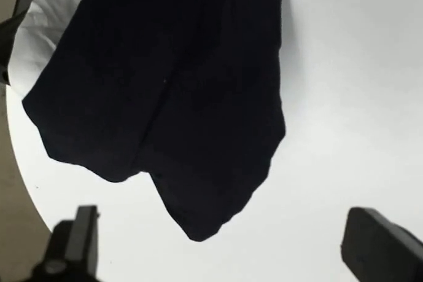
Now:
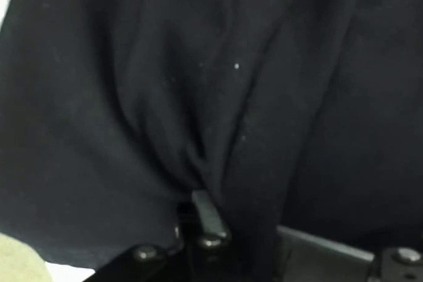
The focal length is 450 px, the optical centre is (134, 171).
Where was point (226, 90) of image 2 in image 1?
[156, 92]
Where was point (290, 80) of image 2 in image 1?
[181, 91]
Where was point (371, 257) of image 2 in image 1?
on the gripper
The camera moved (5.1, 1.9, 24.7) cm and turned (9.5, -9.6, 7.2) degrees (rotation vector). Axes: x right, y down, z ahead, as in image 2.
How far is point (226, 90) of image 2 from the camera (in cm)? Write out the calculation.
Match in image 1: (156, 92)
Lens distortion: small
Without the rotation = (156, 92) rotated by (-9.5, 9.6, -7.2) degrees = (226, 160)
Shift in y = 160 - 90 = 70 px
Pixels from centre = 160 - 171 = -11 px
Depth = (focal length * move down - pixels from centre * move ahead) / shift = (450 * 1.9 - (-11) * 24.7) / 70 = (855 - (-271.7)) / 70 = 1126.7 / 70 = 16.1 cm
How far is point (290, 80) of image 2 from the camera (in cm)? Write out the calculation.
Match in image 1: (181, 91)
Lens distortion: small
Without the rotation = (181, 91) rotated by (-9.5, 9.6, -7.2) degrees = (252, 155)
Shift in y = 155 - 80 = 75 px
Pixels from centre = 155 - 171 = -16 px
Depth = (focal length * move down - pixels from centre * move ahead) / shift = (450 * 1.9 - (-16) * 24.7) / 75 = (855 - (-395.2)) / 75 = 1250.2 / 75 = 16.7 cm
